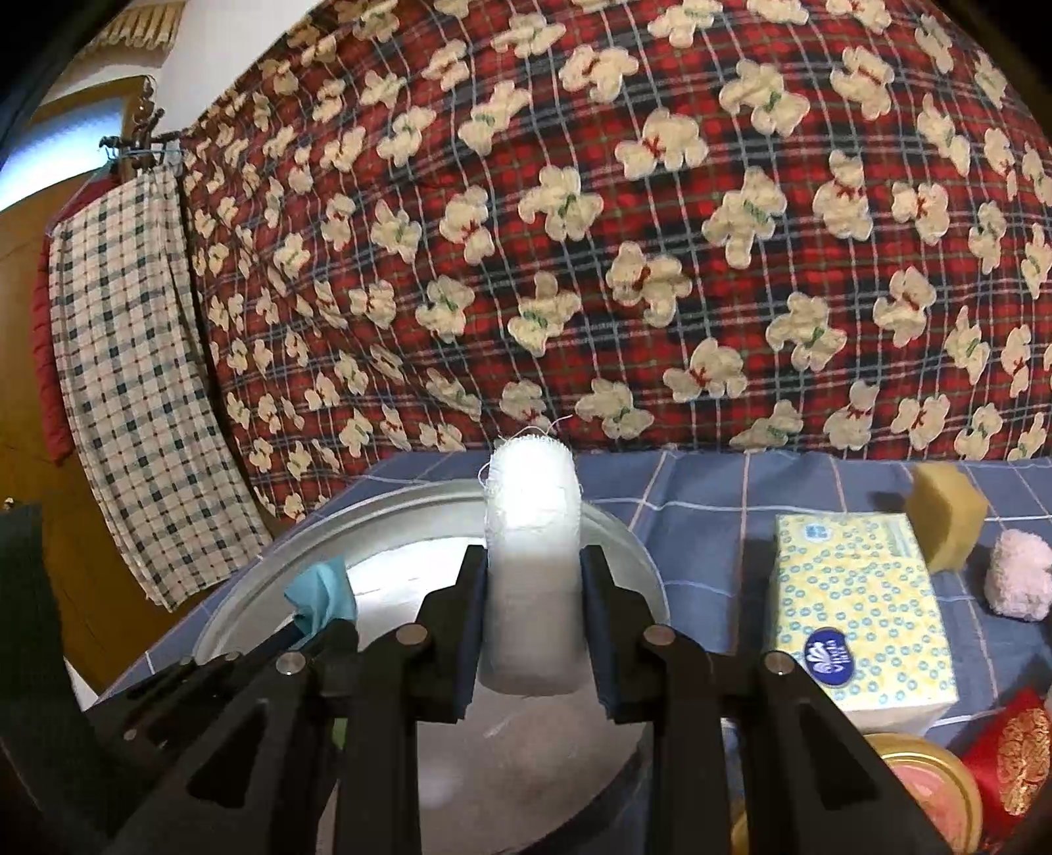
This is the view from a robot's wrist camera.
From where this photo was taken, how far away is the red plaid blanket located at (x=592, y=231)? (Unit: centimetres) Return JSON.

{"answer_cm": 30.5}

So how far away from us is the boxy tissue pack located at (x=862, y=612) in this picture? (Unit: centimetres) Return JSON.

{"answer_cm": 12.2}

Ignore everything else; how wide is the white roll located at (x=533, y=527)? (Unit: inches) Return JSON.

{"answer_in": 1.0}

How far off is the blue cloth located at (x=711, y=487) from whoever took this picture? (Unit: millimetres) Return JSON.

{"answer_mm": 329}

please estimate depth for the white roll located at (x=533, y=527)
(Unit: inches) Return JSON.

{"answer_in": 4.4}

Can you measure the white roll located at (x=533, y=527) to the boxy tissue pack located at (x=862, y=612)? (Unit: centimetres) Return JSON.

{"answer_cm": 15.3}

